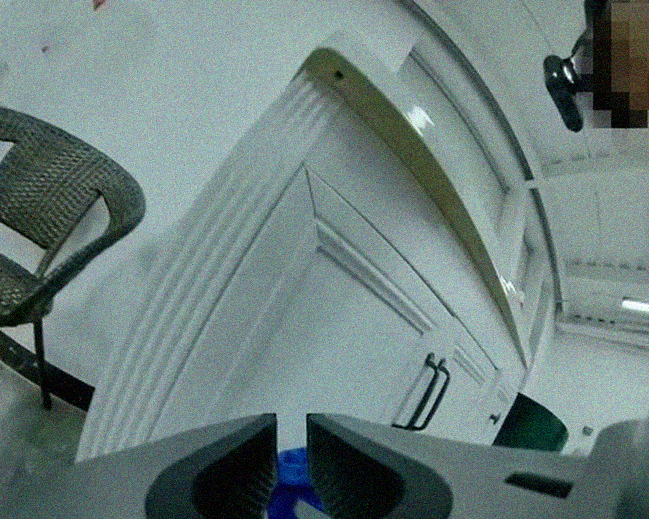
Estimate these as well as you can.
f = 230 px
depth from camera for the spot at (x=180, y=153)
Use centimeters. 15.0 centimeters
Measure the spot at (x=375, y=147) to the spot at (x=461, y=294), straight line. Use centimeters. 24.5 centimeters
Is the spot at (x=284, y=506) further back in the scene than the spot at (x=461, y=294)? no
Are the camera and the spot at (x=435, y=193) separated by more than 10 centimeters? yes
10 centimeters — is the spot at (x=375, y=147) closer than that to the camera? no
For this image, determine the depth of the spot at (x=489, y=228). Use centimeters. 31.8 centimeters
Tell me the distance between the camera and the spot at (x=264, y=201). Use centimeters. 17.5 centimeters
